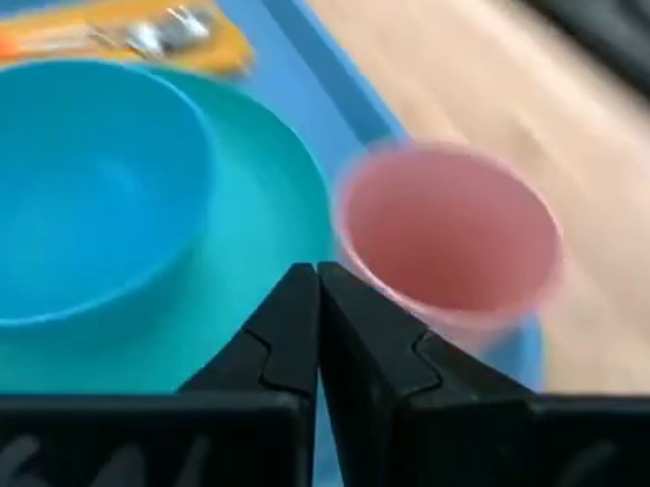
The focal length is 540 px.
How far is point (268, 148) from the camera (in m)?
0.32
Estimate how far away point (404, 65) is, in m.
0.44
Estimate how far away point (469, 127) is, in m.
0.40
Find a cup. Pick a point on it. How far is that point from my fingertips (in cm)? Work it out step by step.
Where the fingertips would meet: at (311, 282), depth ≈ 10.9 cm
Cup: at (449, 240), depth ≈ 23.0 cm
Forward = object depth − fingertip depth = 23.0 − 10.9 = 12.1 cm
Right of the fingertips ≈ 7.1 cm
Down from the fingertips ≈ 0.3 cm
Distance = √(forward² + right² + down²) = √(12.1² + 7.1² + 0.3²) = 14.0 cm
